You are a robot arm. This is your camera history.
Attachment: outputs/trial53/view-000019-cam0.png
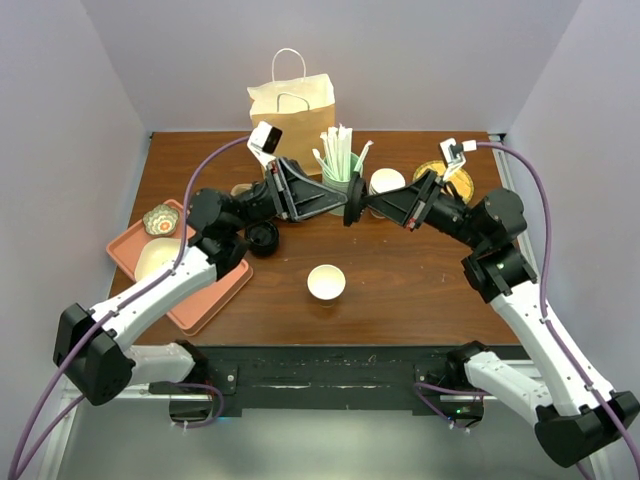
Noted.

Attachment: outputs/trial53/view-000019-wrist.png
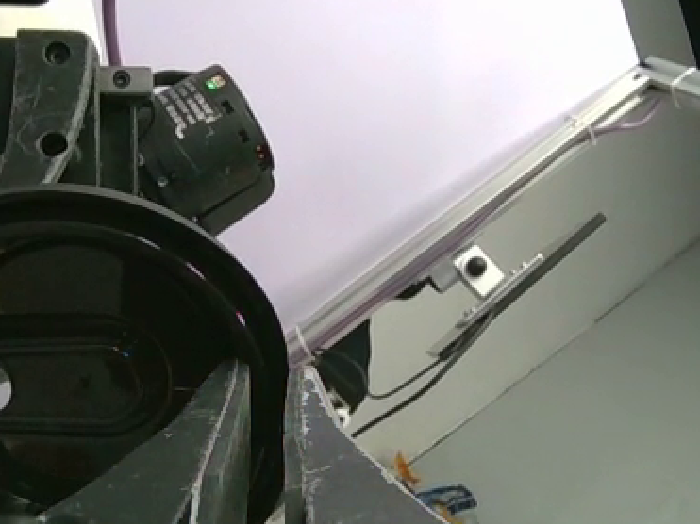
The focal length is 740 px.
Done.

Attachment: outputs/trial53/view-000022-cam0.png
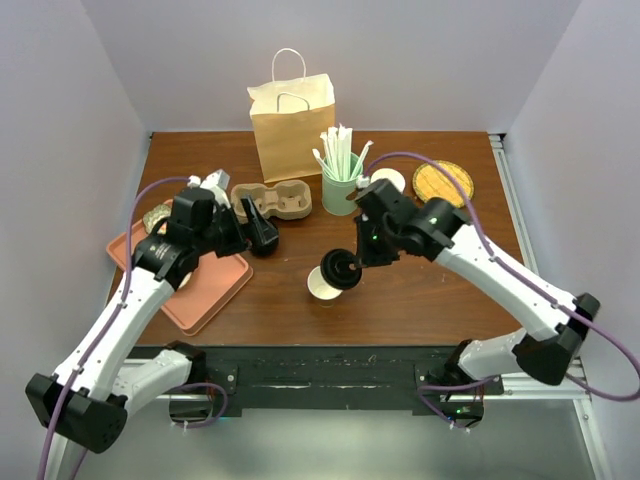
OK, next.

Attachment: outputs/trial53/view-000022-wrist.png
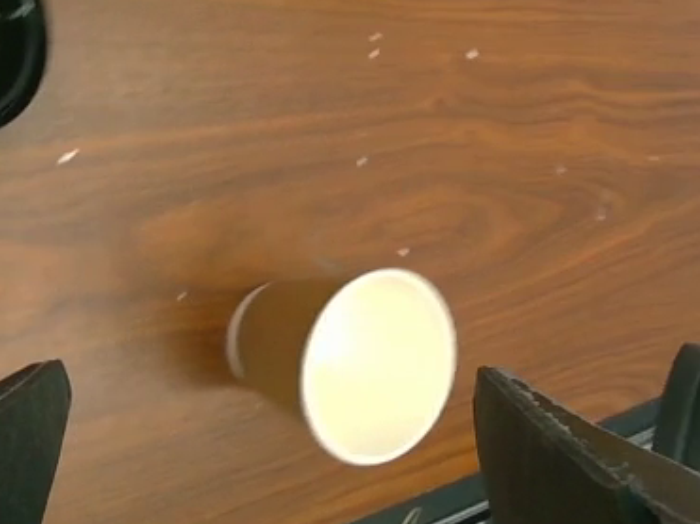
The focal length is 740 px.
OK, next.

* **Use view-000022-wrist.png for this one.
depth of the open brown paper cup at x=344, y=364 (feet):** 1.1
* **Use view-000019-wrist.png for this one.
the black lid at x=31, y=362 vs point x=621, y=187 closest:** black lid at x=31, y=362
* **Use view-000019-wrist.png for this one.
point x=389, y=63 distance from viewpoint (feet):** 2.5
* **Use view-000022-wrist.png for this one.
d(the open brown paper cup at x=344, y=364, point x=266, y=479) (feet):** 0.4
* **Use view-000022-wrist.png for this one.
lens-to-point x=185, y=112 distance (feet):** 1.2
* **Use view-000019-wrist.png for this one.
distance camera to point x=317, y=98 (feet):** 2.4
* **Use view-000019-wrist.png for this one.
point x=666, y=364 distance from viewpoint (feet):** 9.8
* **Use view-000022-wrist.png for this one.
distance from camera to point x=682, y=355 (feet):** 0.8
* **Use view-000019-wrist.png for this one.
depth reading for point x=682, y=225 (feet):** 10.7
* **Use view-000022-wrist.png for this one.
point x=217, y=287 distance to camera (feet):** 1.3
